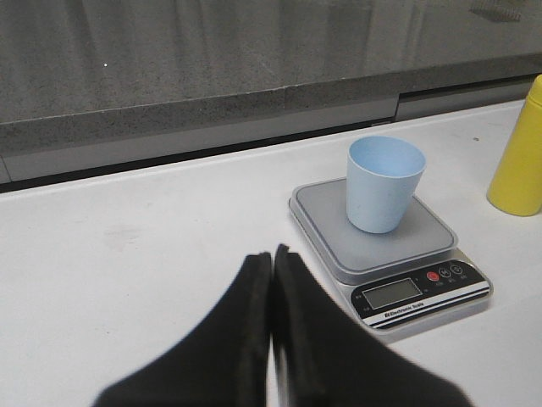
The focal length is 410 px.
> If this image were rotated 180 degrees, on which side of the cup would the bottle @ (514, 191) be, left or right?
left
> If I put my fingers on the right side of the cup, from the camera's view, are they between the cup and the bottle @ (514, 191)?
yes
> Which side of the photo is the scale @ (405, 280) on, left or right?
right
